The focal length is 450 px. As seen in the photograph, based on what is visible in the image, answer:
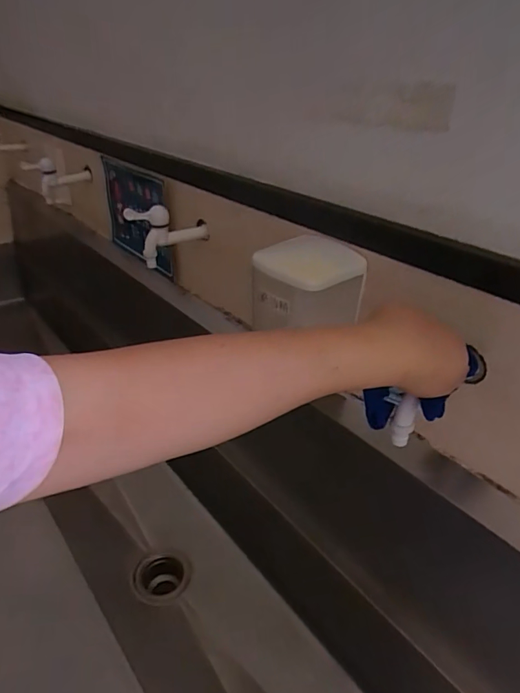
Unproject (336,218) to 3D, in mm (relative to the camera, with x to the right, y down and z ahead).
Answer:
(92, -155, 548)

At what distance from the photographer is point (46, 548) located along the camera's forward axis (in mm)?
643

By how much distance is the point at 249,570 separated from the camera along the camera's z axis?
83.4 cm

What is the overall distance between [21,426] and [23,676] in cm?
48.0

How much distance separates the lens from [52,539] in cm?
65.5

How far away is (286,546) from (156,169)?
73.1 cm

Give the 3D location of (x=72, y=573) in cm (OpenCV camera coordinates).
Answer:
(-26.7, 32.3, 62.3)

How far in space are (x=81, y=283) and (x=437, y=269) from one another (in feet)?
4.482

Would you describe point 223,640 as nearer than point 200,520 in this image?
Yes

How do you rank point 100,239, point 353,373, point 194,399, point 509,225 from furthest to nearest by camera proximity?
point 100,239, point 509,225, point 353,373, point 194,399

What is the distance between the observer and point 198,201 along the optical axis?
754 millimetres

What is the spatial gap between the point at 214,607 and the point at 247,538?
131 mm

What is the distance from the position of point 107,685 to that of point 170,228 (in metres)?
0.642

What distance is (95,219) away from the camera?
1.150 metres

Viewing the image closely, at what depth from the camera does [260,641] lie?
2.475 ft

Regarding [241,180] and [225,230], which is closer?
[241,180]

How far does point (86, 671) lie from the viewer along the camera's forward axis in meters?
0.539

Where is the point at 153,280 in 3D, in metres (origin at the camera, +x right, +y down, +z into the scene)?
(-0.237, -0.145, 0.994)

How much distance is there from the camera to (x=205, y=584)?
2.743 feet

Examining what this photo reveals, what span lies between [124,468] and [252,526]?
0.624m

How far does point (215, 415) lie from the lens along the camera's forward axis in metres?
0.289

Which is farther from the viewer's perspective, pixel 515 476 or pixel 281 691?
pixel 281 691

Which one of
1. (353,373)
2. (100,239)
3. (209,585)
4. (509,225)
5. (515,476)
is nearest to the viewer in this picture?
(353,373)
